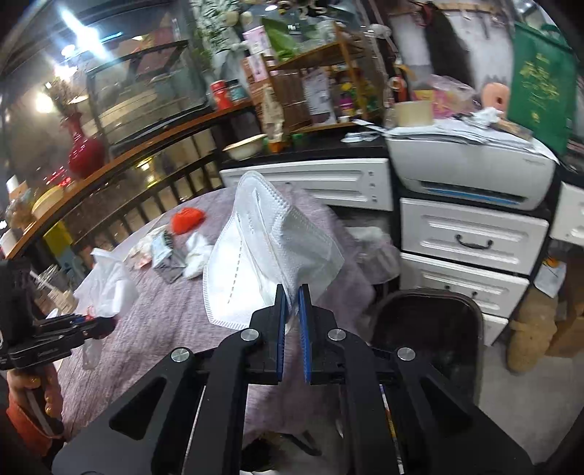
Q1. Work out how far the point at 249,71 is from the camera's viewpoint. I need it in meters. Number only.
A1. 0.853

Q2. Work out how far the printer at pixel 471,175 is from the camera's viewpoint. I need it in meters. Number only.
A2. 0.348

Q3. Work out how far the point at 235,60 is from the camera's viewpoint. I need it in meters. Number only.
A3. 1.025

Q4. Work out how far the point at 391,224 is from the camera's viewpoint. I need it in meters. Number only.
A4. 0.614

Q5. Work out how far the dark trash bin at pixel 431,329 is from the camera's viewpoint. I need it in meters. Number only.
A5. 0.387

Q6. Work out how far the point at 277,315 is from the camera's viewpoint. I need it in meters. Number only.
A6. 0.090

